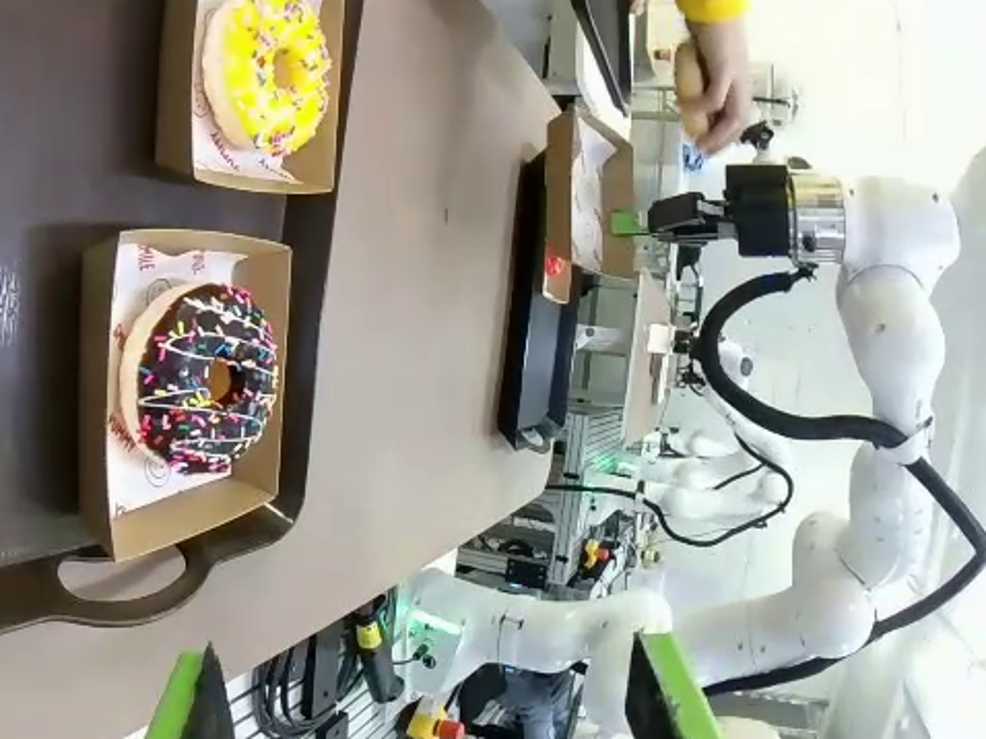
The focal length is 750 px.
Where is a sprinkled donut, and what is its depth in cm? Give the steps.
Position in the image: (196, 380)
Edge pixels: (199, 285), (199, 471)
Span in pixels = 471 - 285 = 186 px
True span ≈ 9.1 cm
Distance = focal length · true span / span in pixels = 750 · 9.1 / 186 = 36.7 cm
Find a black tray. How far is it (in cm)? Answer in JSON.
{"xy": [27, 143], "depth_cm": 26.7}
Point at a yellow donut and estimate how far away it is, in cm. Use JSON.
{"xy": [267, 60], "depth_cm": 34.3}
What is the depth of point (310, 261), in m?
0.45
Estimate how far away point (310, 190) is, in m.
0.41
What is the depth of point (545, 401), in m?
1.10
